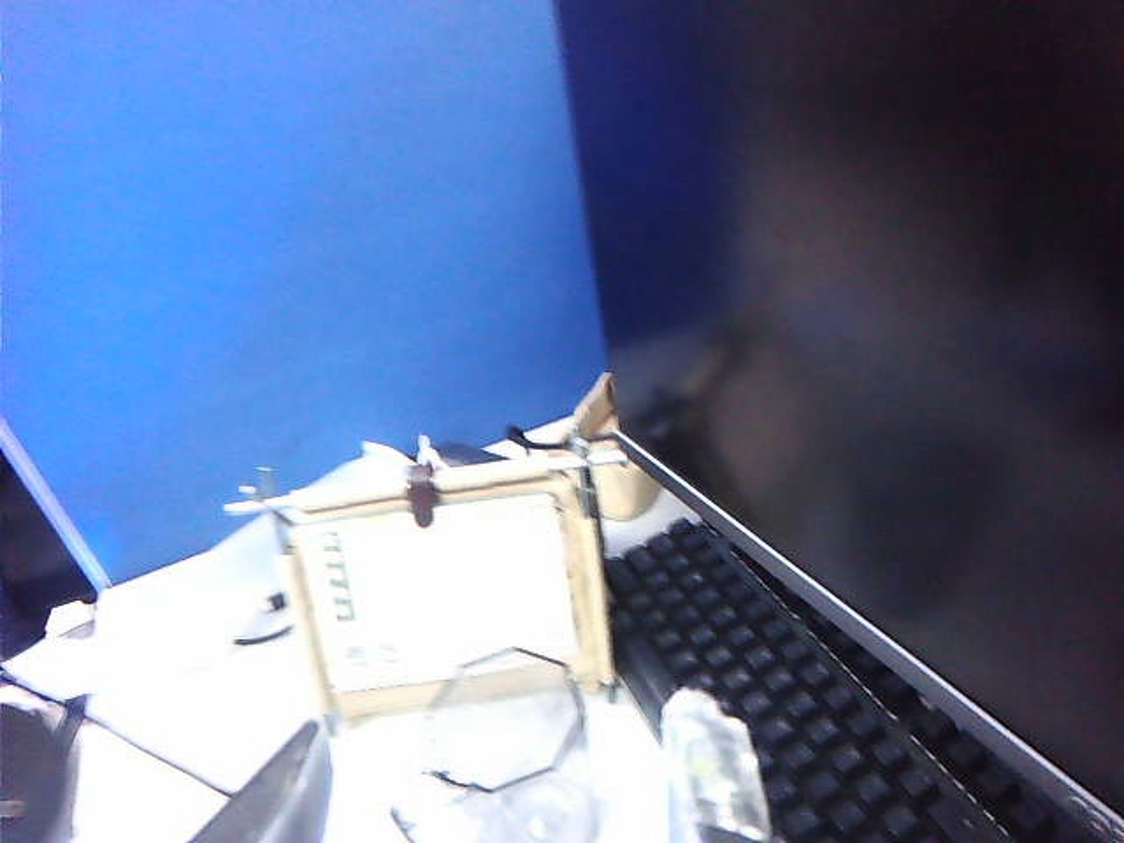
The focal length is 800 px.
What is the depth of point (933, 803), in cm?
39.4
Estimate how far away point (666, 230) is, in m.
0.37
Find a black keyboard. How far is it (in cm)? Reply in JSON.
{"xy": [699, 622], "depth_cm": 51.5}
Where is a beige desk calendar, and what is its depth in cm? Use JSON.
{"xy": [399, 601], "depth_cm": 51.0}
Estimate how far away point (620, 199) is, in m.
0.39
